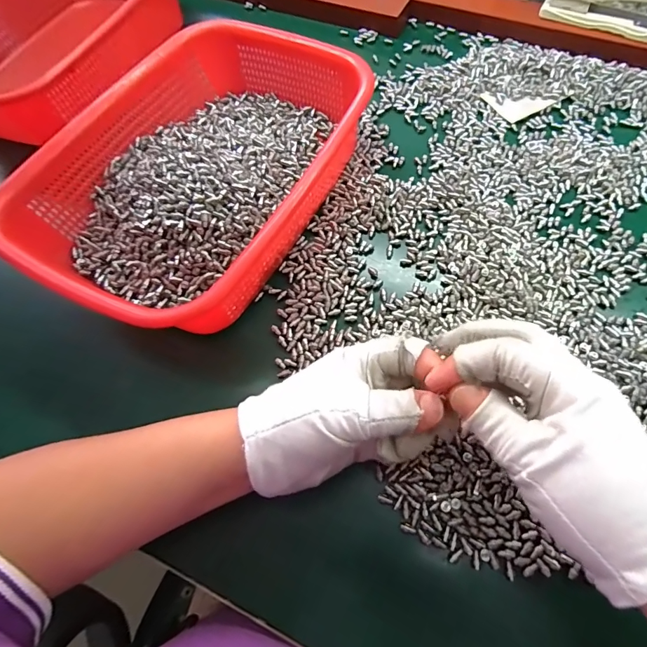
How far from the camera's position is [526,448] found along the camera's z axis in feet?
0.561

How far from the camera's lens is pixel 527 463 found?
170 millimetres

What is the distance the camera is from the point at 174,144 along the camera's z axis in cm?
36.5

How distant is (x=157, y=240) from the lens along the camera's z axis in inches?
12.84

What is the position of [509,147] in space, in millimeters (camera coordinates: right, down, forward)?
(180, -170, 354)

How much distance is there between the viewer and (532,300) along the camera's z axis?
28.5 centimetres

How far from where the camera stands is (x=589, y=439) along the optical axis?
6.18 inches

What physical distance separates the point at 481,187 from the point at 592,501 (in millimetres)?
273

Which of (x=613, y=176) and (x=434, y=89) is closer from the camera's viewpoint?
(x=613, y=176)

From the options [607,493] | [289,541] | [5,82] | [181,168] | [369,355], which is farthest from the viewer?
[5,82]

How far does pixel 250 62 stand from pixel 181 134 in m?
0.106

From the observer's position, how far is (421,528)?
25.2 centimetres

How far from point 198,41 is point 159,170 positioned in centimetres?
14.6

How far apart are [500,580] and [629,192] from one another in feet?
1.079

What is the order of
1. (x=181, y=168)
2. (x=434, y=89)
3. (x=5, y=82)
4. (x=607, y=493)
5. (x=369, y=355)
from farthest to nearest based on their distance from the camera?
(x=5, y=82) > (x=434, y=89) > (x=181, y=168) > (x=369, y=355) > (x=607, y=493)

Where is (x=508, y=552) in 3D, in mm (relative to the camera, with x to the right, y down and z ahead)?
(112, 135, 239)

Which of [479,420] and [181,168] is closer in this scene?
[479,420]

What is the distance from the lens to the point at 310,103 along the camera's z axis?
15.54 inches

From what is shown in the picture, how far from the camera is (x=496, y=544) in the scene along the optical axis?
24.2 cm

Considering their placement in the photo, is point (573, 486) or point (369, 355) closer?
point (573, 486)

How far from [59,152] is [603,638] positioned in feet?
1.678

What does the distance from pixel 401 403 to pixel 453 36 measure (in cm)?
45.7

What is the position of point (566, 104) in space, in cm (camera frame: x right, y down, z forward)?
(24.9, -22.5, 36.5)
